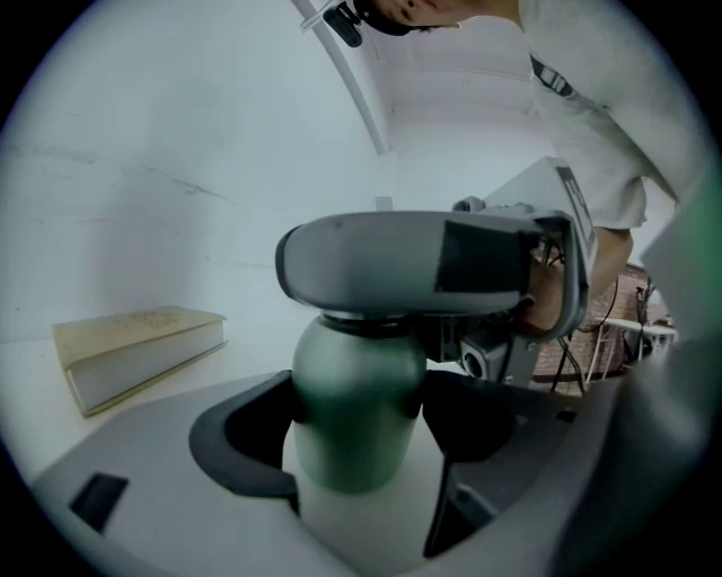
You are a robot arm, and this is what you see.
Operator: depth of the green travel cup located at x=352, y=379
Give it in cm. No need to be exact.
Robot: 8
Operator: Please report the distance between the lens and point x=226, y=370. Give it in cm. No need to be exact.
Robot: 17
Operator: Are the camera and point x=402, y=373 separated by more than 19 centimeters?
Robot: No
Operator: Say the depth of point x=320, y=145. Give it in cm. No need to be exact.
Robot: 63
Operator: Give the 3D distance separating point x=251, y=366 and the green travel cup located at x=352, y=379. Give it in cm. No need to be exact.
Robot: 19
